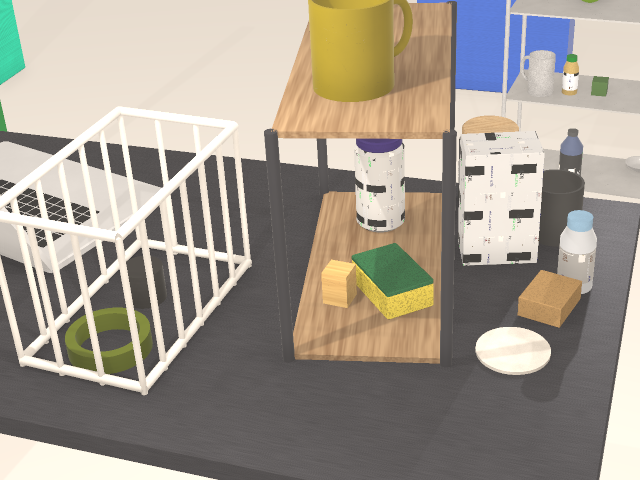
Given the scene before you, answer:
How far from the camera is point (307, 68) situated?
1.215m

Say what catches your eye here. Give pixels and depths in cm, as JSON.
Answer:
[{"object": "coaster", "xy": [513, 350], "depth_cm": 121.5}, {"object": "block", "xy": [339, 283], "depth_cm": 128.2}]

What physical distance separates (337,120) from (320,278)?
1.035ft

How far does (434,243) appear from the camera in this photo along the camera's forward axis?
4.641 feet

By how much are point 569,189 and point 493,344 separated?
0.307 meters

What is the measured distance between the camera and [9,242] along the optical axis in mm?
1392

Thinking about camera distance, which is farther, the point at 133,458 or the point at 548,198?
the point at 548,198

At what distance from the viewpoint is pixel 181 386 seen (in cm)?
119.5

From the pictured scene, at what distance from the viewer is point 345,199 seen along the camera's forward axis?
152.9 cm

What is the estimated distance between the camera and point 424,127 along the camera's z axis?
1.068 m

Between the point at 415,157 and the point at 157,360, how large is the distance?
2191 millimetres

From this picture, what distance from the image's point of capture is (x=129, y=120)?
3.680 m

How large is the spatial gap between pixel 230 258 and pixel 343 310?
163 millimetres

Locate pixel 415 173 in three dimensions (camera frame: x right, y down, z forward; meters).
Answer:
(0.292, -0.203, 3.245)

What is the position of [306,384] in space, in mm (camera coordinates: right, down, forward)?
(-15, 162, 1187)

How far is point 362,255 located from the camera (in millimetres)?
1325

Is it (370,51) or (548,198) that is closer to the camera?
(370,51)
